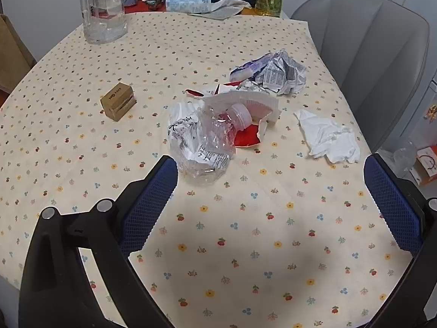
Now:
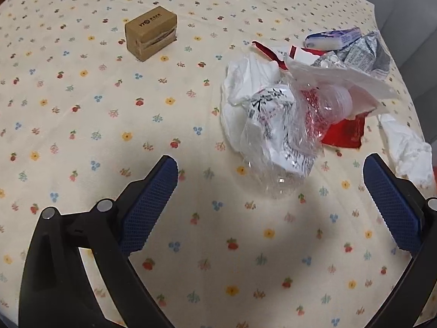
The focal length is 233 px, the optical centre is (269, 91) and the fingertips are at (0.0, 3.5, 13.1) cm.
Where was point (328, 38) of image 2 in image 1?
[242, 70]
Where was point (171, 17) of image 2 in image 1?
[127, 88]
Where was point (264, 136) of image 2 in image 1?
[182, 145]
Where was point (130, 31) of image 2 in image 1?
[104, 103]
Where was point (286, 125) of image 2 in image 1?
[195, 136]
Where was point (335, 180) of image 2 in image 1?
[253, 170]
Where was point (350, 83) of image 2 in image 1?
[243, 99]
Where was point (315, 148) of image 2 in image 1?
[226, 149]
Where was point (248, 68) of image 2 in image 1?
[180, 109]
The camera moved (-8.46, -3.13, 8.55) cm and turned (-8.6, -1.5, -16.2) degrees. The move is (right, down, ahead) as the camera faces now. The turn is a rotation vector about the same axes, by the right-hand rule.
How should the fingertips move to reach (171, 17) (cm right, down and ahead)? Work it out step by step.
Match in image 1: (127, 88)
Lens distortion: too large to triangulate
Depth by eye: about 19.4 cm
Right of the camera: about -9.0 cm
Down from the camera: about -6.9 cm
From the fingertips = (right, down, depth) - fingertips = (-9.0, -6.9, 19.4) - (0.0, 3.5, 13.1) = (-9.0, -10.4, 6.3) cm
Would closing now pinch that exact spot? no
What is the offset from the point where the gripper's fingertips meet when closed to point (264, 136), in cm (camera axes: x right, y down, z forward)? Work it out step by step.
Match in image 1: (182, 145)
Lens distortion: too large to triangulate
Depth by eye: about 13.6 cm
Right of the camera = (x - centre x) * depth / focal length = (264 - 269) * 13.6 / 233 = -0.3 cm
Down from the camera = (y - centre y) * depth / focal length = (136 - 91) * 13.6 / 233 = 2.6 cm
From the fingertips = (right, down, depth) - fingertips = (-0.3, 2.6, 13.6) - (0.0, 3.5, 13.1) = (-0.3, -0.9, 0.5) cm
Would closing now pinch that exact spot? maybe
